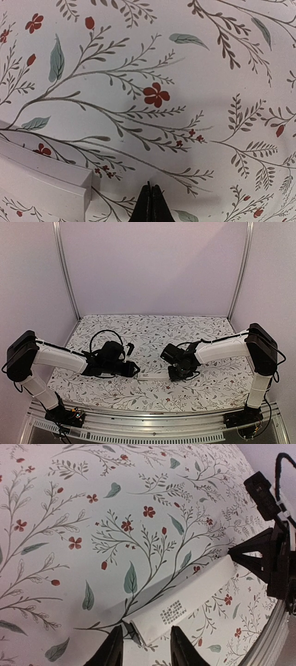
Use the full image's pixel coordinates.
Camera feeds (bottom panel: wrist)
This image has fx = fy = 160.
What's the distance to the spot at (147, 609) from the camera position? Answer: 13.1 cm
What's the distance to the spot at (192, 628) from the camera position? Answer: 16.9 cm
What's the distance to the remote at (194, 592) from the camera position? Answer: 15.1 cm
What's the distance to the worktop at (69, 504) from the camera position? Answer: 14.7 cm
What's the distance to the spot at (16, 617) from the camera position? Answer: 10.0 cm
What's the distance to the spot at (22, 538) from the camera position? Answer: 11.9 cm
